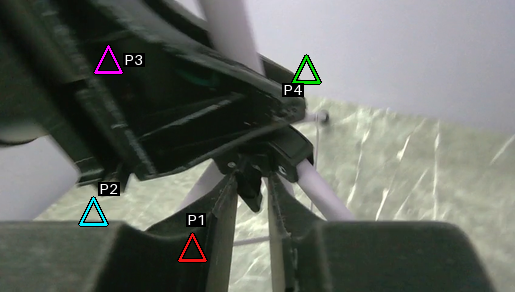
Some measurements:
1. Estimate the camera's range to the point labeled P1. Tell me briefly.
Looks like 70 millimeters.
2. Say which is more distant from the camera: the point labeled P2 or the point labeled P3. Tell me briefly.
That's the point labeled P2.
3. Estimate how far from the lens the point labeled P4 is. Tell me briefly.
500 millimeters from the camera.
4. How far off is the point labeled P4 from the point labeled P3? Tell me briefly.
The distance is about 446 millimeters.
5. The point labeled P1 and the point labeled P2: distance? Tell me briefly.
About 468 millimeters.
